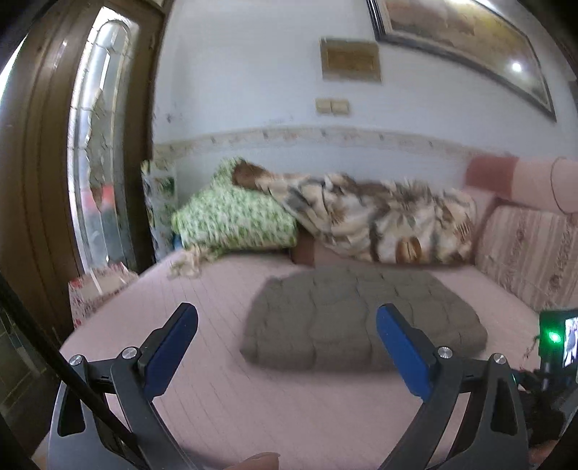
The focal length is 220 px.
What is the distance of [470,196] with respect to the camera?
795 mm

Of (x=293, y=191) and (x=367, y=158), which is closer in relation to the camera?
(x=293, y=191)

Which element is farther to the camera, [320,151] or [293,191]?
[320,151]

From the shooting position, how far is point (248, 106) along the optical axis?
1.02 metres

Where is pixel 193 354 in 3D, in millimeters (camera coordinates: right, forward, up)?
(-195, 386, -232)

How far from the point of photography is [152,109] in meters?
0.96

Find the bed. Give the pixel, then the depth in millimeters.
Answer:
(202, 297), 609 millimeters

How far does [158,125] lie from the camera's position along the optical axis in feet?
3.40

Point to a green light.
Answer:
[554, 338]

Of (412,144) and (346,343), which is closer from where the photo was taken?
(346,343)

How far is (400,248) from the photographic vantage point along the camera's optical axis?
0.78 meters

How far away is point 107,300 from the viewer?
52.6cm

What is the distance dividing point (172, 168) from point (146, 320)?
851 mm

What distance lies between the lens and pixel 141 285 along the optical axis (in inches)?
25.22

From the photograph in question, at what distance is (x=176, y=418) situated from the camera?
9.44 inches

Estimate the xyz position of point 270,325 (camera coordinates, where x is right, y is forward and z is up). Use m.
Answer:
(-0.031, 0.388, -0.154)

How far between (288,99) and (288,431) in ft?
4.14

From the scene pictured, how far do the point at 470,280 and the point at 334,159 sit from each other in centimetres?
83.8

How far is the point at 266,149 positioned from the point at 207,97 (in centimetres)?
50.0
